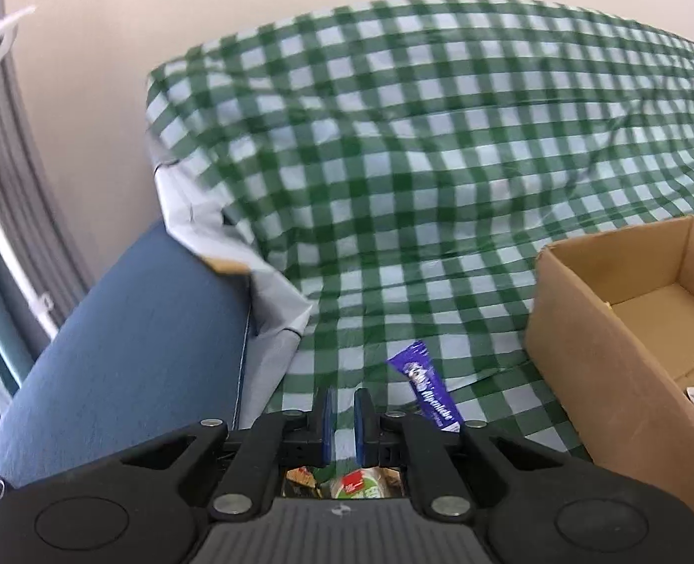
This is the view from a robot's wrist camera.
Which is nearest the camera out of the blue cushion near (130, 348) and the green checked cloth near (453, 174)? The blue cushion.
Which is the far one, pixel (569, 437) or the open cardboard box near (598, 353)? Pixel (569, 437).
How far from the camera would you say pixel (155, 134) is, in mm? 429 millimetres.
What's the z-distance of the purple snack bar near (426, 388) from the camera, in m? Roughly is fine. 0.29 metres.
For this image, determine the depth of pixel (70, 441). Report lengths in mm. 164 millimetres.
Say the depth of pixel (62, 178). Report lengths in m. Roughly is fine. 0.64 metres.
